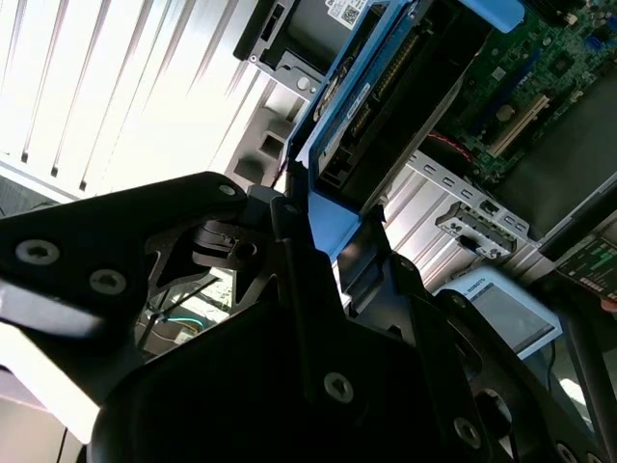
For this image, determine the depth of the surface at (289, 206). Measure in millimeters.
About 113mm from the camera.
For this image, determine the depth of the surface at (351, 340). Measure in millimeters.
About 79mm from the camera.
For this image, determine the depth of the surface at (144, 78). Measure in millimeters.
About 456mm from the camera.
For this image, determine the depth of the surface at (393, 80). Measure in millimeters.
About 130mm from the camera.
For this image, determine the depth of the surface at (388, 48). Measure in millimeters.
About 130mm from the camera.
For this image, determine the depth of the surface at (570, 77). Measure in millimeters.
About 435mm from the camera.
